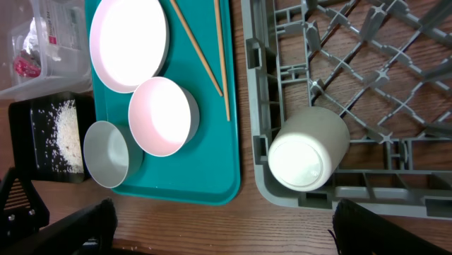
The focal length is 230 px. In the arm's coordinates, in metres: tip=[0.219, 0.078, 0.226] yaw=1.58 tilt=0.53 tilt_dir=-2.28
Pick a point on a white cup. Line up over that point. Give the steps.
White cup: pixel (309, 144)
Where the gripper would land: (280, 154)
Gap right in the picture: about 0.024 m
Gap up in the picture: about 0.011 m
Picture right, in the arm's axes = (cos(yaw), sin(yaw)) = (cos(1.58), sin(1.58)) = (-0.009, 1.000)
Picture up, in the arm's axes = (-sin(yaw), cos(yaw)) = (-1.000, -0.009)
Move = gap right * picture right + gap up * picture up = 0.024 * (-0.009, 1.000) + 0.011 * (-1.000, -0.009) = (-0.011, 0.024) m
Target = tip + move = (0.219, 0.078) + (-0.011, 0.024) = (0.208, 0.102) m
Length of the move = sqrt((-0.011)^2 + 0.024^2) = 0.026 m
Already lined up (within 0.02 m)? 0.026 >= 0.02, so no
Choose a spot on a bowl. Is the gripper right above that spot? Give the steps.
Bowl: pixel (164, 110)
Where the gripper would land: (280, 154)
Gap right in the picture: about -0.214 m
Gap up in the picture: about 0.036 m
Picture right, in the arm's axes = (cos(yaw), sin(yaw)) = (cos(1.58), sin(1.58)) = (-0.009, 1.000)
Picture up, in the arm's axes = (-sin(yaw), cos(yaw)) = (-1.000, -0.009)
Move = gap right * picture right + gap up * picture up = -0.214 * (-0.009, 1.000) + 0.036 * (-1.000, -0.009) = (-0.034, -0.214) m
Target = tip + move = (0.219, 0.078) + (-0.034, -0.214) = (0.185, -0.136) m
Length of the move = sqrt((-0.034)^2 + (-0.214)^2) = 0.217 m
Lined up (within 0.02 m)? 0.217 >= 0.02, so no
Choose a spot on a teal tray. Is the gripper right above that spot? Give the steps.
Teal tray: pixel (193, 176)
Where the gripper would land: (280, 154)
Gap right in the picture: about -0.163 m
Gap up in the picture: about -0.074 m
Picture right, in the arm's axes = (cos(yaw), sin(yaw)) = (cos(1.58), sin(1.58)) = (-0.009, 1.000)
Picture up, in the arm's axes = (-sin(yaw), cos(yaw)) = (-1.000, -0.009)
Move = gap right * picture right + gap up * picture up = -0.163 * (-0.009, 1.000) + (-0.074) * (-1.000, -0.009) = (0.075, -0.162) m
Target = tip + move = (0.219, 0.078) + (0.075, -0.162) = (0.294, -0.084) m
Length of the move = sqrt(0.075^2 + (-0.162)^2) = 0.179 m
Lined up (within 0.02 m)? 0.179 >= 0.02, so no
